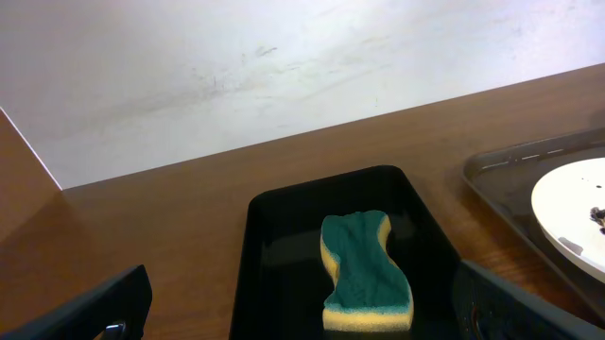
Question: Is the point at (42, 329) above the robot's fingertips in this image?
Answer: no

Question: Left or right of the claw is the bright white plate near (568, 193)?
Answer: right

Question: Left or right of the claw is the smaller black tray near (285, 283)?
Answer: left

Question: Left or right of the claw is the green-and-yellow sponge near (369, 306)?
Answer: right

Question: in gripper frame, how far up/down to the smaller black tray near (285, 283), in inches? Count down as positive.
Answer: 6.6

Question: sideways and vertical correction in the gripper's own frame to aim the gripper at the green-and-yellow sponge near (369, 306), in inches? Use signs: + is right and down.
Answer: [2.0, 4.7]

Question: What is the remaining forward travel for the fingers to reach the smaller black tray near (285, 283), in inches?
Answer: 6.2

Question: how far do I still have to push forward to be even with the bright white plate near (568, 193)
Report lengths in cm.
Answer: 20.2

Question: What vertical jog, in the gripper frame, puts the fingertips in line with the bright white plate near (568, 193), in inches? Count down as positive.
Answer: 3.4

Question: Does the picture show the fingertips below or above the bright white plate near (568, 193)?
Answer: below

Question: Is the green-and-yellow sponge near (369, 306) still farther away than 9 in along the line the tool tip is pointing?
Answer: no

